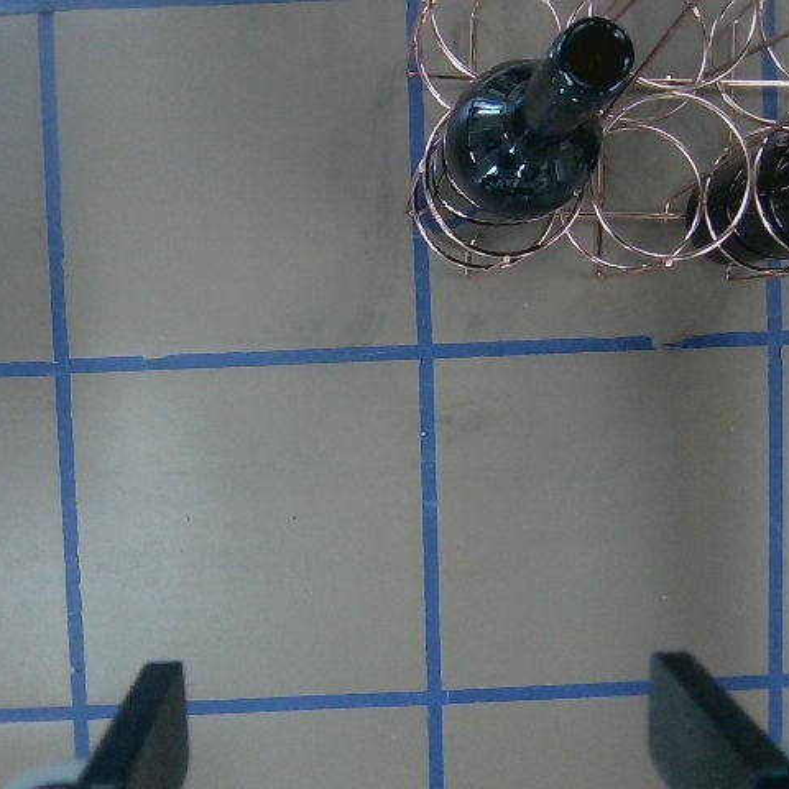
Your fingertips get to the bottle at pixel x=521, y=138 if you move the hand two inches to the right, six inches up and seven inches forward.
